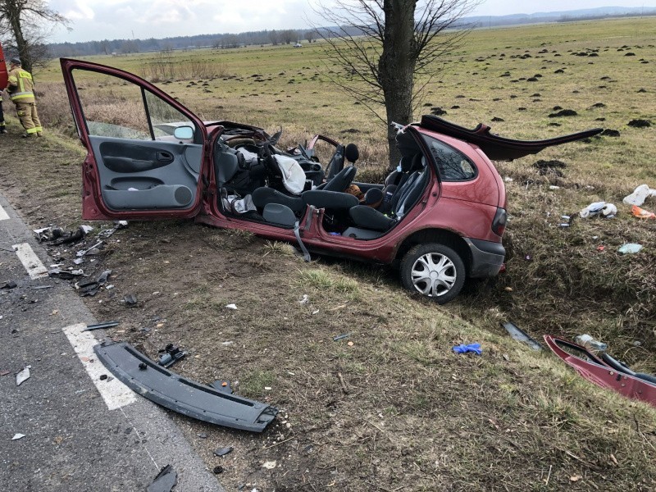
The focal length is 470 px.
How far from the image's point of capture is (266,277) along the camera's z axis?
440cm

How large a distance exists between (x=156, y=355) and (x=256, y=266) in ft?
5.00

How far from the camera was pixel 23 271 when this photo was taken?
4.73 meters

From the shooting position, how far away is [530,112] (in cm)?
1675

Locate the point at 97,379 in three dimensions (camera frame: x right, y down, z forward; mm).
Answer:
(-1493, 862, 3068)

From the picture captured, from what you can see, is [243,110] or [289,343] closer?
[289,343]

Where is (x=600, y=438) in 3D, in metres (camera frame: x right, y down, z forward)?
(1.37, 0.97, 2.39)

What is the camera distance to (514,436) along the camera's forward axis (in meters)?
2.44

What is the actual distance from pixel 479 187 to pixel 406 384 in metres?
2.34

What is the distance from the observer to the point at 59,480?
7.66 ft

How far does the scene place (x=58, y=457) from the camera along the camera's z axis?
8.10 feet

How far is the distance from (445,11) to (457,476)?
683 centimetres

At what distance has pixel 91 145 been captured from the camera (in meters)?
4.79

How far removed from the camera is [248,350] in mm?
3289

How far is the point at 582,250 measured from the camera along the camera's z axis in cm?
531

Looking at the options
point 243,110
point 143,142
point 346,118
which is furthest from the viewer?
point 243,110

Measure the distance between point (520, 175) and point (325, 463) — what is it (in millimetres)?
7181

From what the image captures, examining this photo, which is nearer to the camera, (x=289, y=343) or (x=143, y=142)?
(x=289, y=343)

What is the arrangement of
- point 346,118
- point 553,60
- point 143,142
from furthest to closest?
point 553,60
point 346,118
point 143,142

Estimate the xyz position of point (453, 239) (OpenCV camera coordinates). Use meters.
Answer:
(1.24, -0.06, 4.71)

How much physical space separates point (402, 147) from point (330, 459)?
392 cm

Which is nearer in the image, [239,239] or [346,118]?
[239,239]

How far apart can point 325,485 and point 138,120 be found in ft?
16.6
